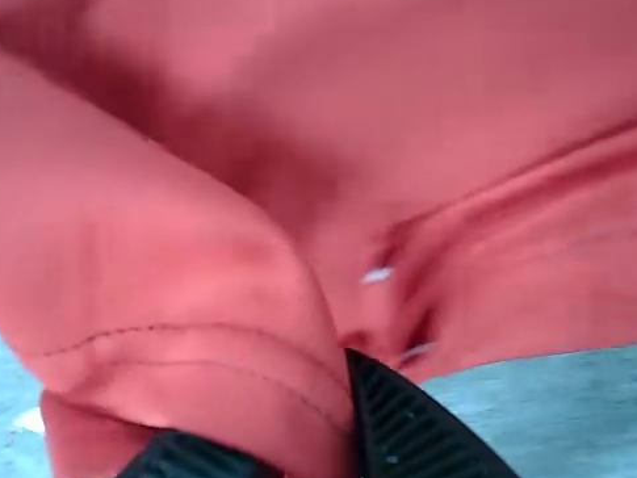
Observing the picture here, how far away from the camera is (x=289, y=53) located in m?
0.146

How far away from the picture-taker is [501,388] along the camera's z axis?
214 millimetres

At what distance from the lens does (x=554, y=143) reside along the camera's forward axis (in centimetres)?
15.8

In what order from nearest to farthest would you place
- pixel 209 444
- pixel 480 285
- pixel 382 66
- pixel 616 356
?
1. pixel 209 444
2. pixel 382 66
3. pixel 480 285
4. pixel 616 356

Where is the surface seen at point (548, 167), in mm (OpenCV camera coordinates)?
(62, -19, 161)

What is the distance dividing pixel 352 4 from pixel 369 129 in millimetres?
31

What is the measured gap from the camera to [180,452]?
9.6cm

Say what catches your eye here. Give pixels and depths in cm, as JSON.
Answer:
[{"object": "small white label", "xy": [377, 275], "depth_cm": 17.7}]

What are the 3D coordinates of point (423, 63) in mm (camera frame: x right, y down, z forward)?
(26, -43, 148)

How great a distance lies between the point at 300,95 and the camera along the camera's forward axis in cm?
15.2

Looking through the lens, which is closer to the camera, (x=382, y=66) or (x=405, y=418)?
(x=405, y=418)

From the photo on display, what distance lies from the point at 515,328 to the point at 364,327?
0.048 metres

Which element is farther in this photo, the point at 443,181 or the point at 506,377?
the point at 506,377

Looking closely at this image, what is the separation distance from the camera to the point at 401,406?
0.106 metres

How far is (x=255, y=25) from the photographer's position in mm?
143

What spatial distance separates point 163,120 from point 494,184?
0.294 ft

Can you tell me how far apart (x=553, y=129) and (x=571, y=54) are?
0.76 inches

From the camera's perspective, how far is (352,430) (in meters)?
0.110
